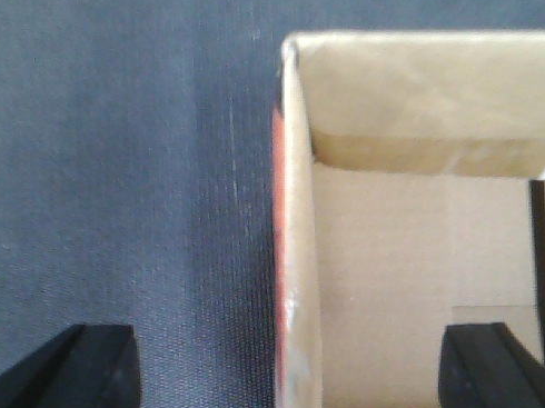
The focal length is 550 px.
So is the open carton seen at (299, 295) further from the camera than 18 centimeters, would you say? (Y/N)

N

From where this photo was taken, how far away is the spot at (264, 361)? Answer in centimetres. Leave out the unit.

27.3

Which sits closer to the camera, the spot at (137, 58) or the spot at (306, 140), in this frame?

spot at (306, 140)

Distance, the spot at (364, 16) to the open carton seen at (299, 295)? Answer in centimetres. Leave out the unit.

19.9

